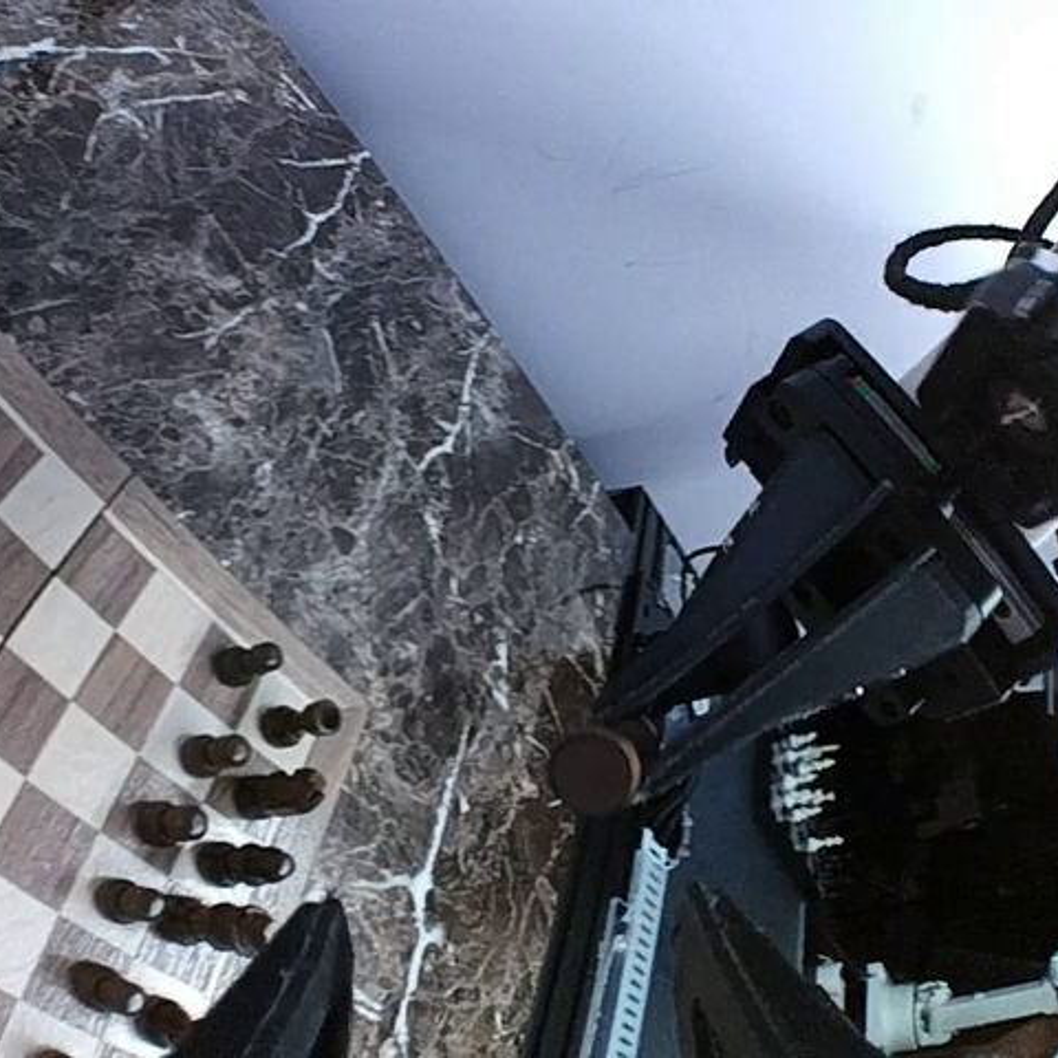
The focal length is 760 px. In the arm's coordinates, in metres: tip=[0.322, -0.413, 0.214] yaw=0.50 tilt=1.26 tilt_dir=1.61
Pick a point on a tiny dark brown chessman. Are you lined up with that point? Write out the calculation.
Tiny dark brown chessman: pixel (203, 754)
Spot straight below the gripper: (41, 913)
Gap right in the image ≈ 0.043 m
Gap up in the image ≈ 0.063 m
Image right, in the arm's axes = (cos(yaw), sin(yaw)) = (cos(0.50), sin(0.50)) = (0.878, 0.479)
Image up, in the arm's axes = (-sin(yaw), cos(yaw)) = (-0.479, 0.878)
Move = gap right · image right + gap up · image up = 0.043 · (0.878, 0.479) + 0.063 · (-0.479, 0.878) = (0.008, 0.076) m
Target = tip + move = (0.322, -0.413) + (0.008, 0.076) = (0.330, -0.337) m
Distance to move = √(0.008² + 0.076²) = 0.076 m
Lined up (within 0.02 m)? 0.076 ≥ 0.02, so no
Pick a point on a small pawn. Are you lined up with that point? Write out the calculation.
Small pawn: pixel (239, 666)
Spot straight below the gripper: (41, 913)
Gap right in the image ≈ 0.052 m
Gap up in the image ≈ 0.100 m
Image right, in the arm's axes = (cos(yaw), sin(yaw)) = (cos(0.50), sin(0.50)) = (0.878, 0.479)
Image up, in the arm's axes = (-sin(yaw), cos(yaw)) = (-0.479, 0.878)
Move = gap right · image right + gap up · image up = 0.052 · (0.878, 0.479) + 0.100 · (-0.479, 0.878) = (-0.002, 0.113) m
Target = tip + move = (0.322, -0.413) + (-0.002, 0.113) = (0.320, -0.300) m
Distance to move = √((-0.002)² + 0.113²) = 0.113 m
Lined up (within 0.02 m)? 0.113 ≥ 0.02, so no
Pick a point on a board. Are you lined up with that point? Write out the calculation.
Board: pixel (18, 616)
Spot straight below the gripper: (41, 913)
Gap right in the image ≈ -0.029 m
Gap up in the image ≈ 0.087 m
Image right, in the arm's axes = (cos(yaw), sin(yaw)) = (cos(0.50), sin(0.50)) = (0.878, 0.479)
Image up, in the arm's axes = (-sin(yaw), cos(yaw)) = (-0.479, 0.878)
Move = gap right · image right + gap up · image up = -0.029 · (0.878, 0.479) + 0.087 · (-0.479, 0.878) = (-0.067, 0.062) m
Target = tip + move = (0.322, -0.413) + (-0.067, 0.062) = (0.255, -0.351) m
Distance to move = √((-0.067)² + 0.062²) = 0.091 m
Lined up (within 0.02 m)? 0.091 ≥ 0.02, so no
